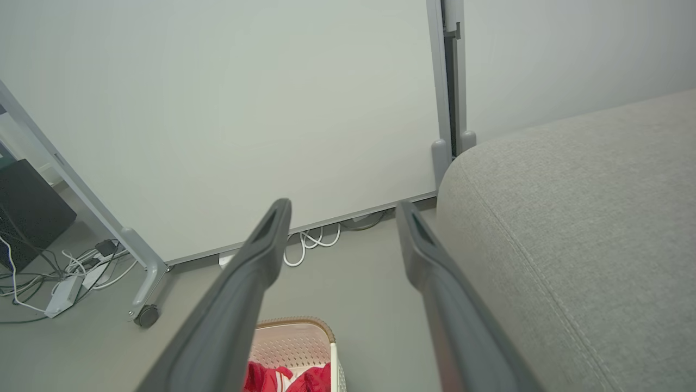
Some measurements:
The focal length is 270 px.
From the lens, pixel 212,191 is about 733 millimetres away.
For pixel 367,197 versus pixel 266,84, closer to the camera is pixel 266,84.
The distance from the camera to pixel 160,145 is 653 millimetres.
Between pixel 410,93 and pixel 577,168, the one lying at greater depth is pixel 410,93.
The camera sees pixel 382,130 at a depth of 671 millimetres.
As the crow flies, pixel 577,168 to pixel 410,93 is 406 millimetres.
